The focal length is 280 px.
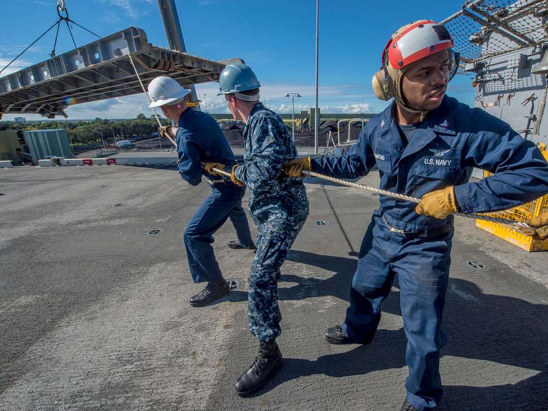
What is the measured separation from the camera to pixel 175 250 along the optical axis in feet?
13.1

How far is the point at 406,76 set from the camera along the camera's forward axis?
143 cm

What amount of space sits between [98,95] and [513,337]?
17.0 m

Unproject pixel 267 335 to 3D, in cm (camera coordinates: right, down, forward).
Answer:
(-5, 88, 193)

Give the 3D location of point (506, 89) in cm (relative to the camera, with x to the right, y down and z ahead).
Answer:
(580, -291, 705)

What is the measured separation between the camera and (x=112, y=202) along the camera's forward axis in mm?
6566

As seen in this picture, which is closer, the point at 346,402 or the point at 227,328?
the point at 346,402

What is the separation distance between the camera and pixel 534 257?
3.35 m

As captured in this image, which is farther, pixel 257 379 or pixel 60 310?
pixel 60 310

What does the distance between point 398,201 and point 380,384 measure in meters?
1.23

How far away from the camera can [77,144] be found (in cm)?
2338

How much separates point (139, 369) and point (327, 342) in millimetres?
1421

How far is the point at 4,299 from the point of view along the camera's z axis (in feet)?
9.83

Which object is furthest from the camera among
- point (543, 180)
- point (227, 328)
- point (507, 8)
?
point (507, 8)

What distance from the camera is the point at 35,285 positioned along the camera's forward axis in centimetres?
323

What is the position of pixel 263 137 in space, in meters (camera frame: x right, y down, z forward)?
(-0.07, -0.46, 1.93)

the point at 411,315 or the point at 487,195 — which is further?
the point at 411,315

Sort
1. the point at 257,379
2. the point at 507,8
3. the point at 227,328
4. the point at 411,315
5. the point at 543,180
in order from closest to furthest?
the point at 543,180 → the point at 411,315 → the point at 257,379 → the point at 227,328 → the point at 507,8

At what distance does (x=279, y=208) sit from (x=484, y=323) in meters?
1.98

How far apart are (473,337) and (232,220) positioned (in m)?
2.75

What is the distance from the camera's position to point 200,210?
284 centimetres

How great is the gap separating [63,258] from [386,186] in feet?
14.0

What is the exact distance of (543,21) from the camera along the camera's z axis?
18.9 ft
